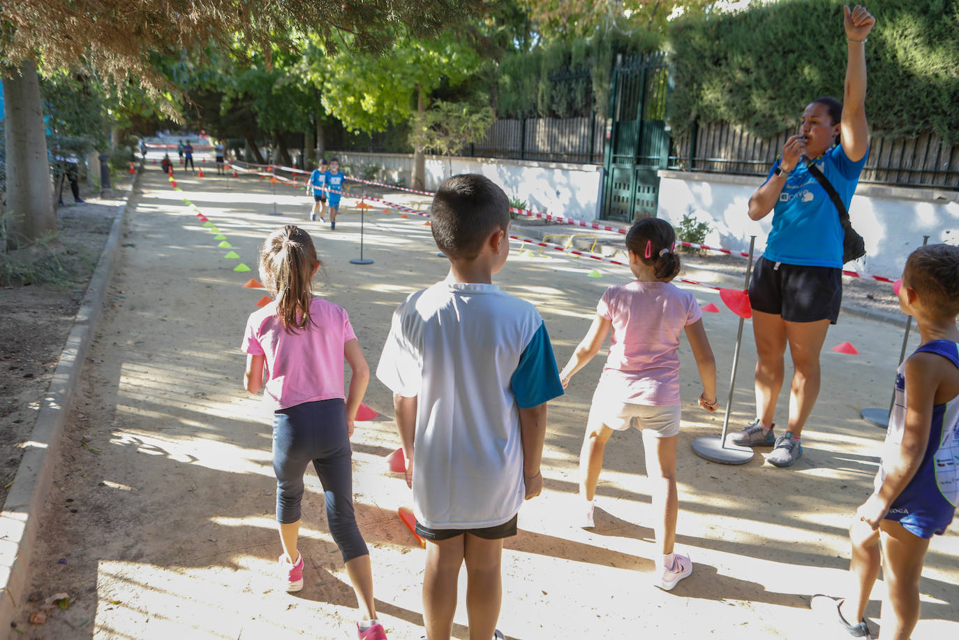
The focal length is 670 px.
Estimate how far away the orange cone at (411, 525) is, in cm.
341.1
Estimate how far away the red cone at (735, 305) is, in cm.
416.8
